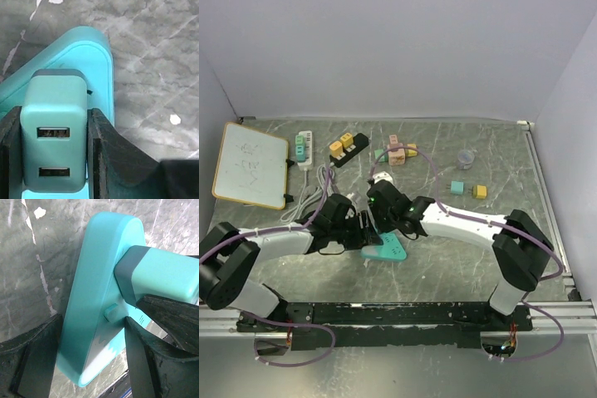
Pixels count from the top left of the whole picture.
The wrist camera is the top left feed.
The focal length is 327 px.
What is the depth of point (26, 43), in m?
0.22
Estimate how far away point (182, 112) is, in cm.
21.7
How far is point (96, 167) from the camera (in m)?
0.11
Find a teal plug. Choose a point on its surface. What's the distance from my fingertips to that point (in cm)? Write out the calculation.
Where the fingertips would meet: pixel (64, 111), depth ≈ 14.9 cm
Teal plug: pixel (55, 128), depth ≈ 12.4 cm
Forward = object depth − fingertip depth = 12.4 − 14.9 = -2.5 cm
Right of the fingertips ≈ -0.3 cm
Down from the fingertips ≈ 0.3 cm
Distance = √(forward² + right² + down²) = √((-2.5)² + (-0.3)² + 0.3²) = 2.5 cm
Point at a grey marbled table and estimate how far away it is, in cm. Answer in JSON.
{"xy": [196, 3], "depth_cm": 20.3}
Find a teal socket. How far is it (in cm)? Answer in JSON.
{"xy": [94, 56], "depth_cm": 16.0}
